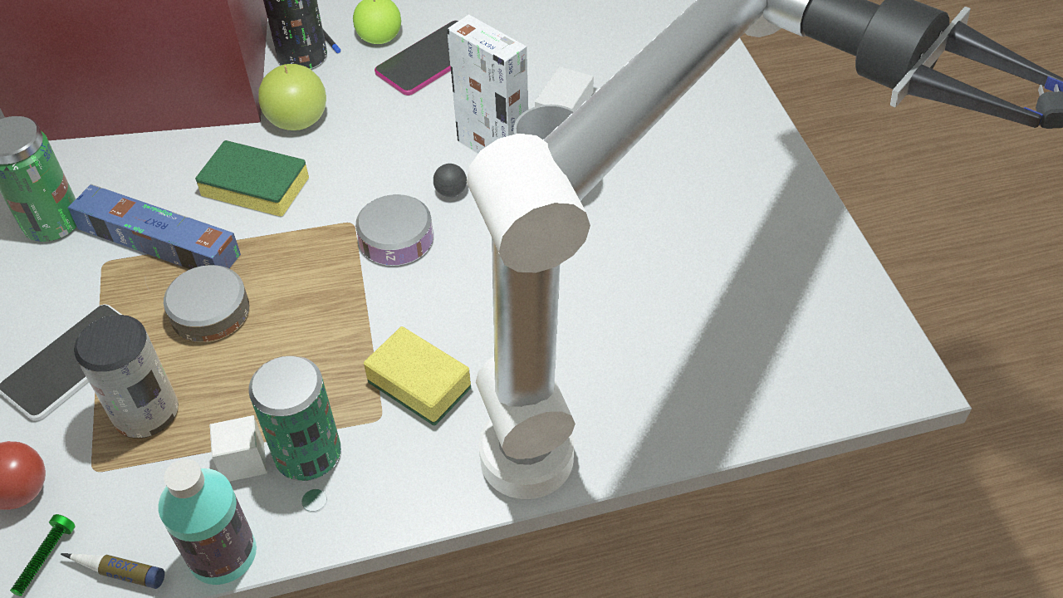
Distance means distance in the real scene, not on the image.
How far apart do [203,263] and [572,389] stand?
434mm

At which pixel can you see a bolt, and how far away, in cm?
[43,551], 101.5 cm

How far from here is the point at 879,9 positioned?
992 millimetres

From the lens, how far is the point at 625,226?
4.196ft

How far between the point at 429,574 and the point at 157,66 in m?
0.934

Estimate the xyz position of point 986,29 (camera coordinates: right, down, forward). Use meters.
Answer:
(1.111, -0.658, 2.717)

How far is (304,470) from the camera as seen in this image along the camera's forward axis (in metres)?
1.054

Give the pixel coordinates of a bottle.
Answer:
(206,522)

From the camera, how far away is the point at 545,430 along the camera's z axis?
982 mm

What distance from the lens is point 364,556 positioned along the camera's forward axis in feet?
3.353

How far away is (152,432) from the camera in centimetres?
110.1

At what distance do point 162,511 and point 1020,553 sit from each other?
4.778 ft

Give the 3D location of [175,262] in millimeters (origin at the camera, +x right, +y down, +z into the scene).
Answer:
(-400, -41, 1251)

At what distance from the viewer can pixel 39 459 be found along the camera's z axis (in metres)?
1.051

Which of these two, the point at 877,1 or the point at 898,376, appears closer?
the point at 898,376

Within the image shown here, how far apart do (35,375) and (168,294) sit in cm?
15.6

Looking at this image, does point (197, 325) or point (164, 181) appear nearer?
point (197, 325)

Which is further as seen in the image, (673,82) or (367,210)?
(367,210)

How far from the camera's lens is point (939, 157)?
2.436 m
